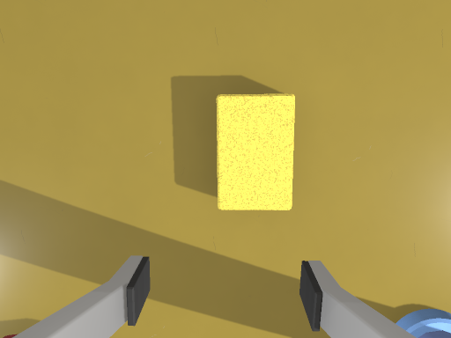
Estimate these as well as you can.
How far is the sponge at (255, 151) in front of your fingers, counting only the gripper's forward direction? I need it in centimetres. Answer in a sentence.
The fingertips would come level with the sponge at (255, 151) after a forward move of 19.8 centimetres.
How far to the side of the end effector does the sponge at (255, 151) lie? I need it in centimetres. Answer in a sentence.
Centering the tool tip on the sponge at (255, 151) calls for a sideways translation of 2.4 centimetres to the right.
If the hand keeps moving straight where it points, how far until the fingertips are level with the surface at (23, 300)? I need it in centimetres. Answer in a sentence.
Projected onto the approach axis, the distance from the fingertips to the surface at (23, 300) comes to 24.0 centimetres.
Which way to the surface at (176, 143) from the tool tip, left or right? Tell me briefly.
The surface at (176, 143) is positioned to the gripper's left.
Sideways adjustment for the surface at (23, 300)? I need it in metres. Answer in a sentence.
Laterally, the surface at (23, 300) lies away from the gripper tips by 0.238 metres to the left.
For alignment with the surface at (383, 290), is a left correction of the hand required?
no
